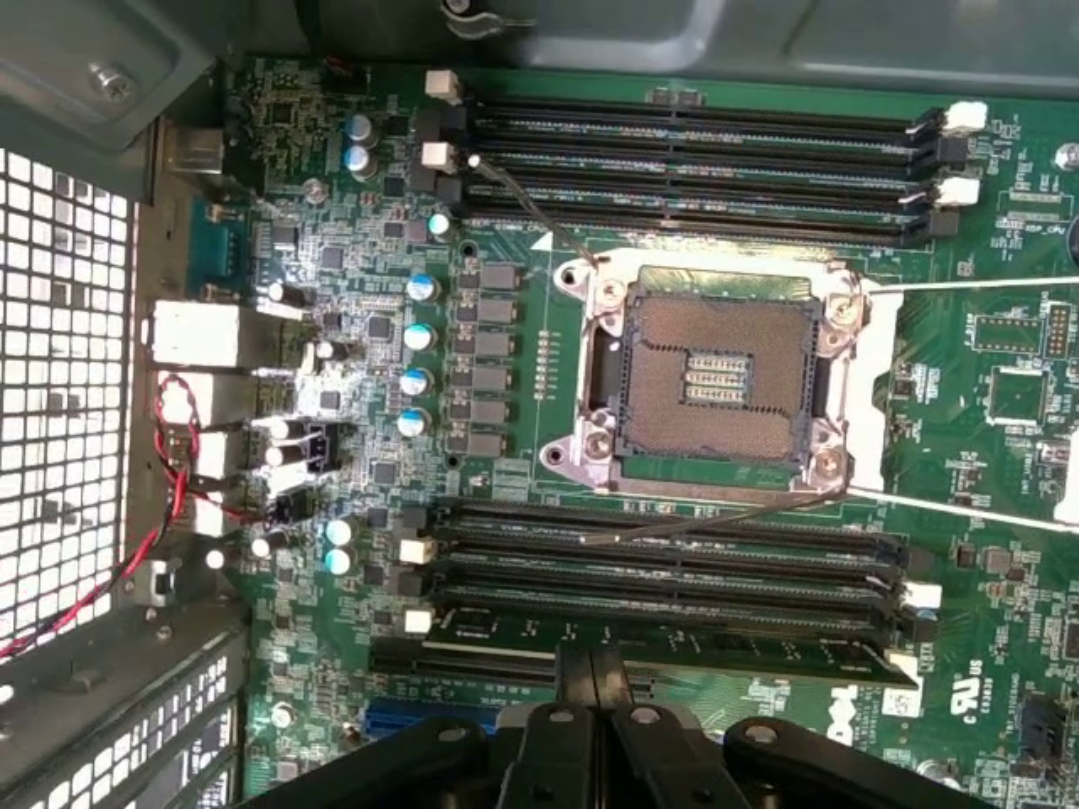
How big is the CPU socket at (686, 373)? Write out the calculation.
True size ≈ 8.6 cm
Opposite edges: (579, 365), (872, 387)
Apparent size = √((872 − 579)² + (387 − 365)²) = 294 px
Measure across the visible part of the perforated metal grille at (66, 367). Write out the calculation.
True size ≈ 10.4 cm
Opposite edges: (66, 176), (66, 605)
Apparent size = 605 − 176 = 429 px
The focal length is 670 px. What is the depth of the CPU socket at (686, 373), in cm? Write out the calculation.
Distance from the camera = focal length × true size / apparent size = 670 × 8.6 / 294 = 19.6 cm
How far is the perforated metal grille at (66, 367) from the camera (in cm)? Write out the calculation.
Distance from the camera = focal length × true size / apparent size = 670 × 10.4 / 429 = 16.2 cm
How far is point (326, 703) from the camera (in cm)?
21.8
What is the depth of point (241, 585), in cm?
21.8
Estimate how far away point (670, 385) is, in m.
0.21
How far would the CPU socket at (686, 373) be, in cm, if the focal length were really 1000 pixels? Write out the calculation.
Distance from the camera = focal length × true size / apparent size = 1000 × 8.6 / 294 = 29.3 cm
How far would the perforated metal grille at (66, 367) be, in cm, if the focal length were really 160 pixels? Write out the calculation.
Distance from the camera = focal length × true size / apparent size = 160 × 10.4 / 429 = 3.9 cm
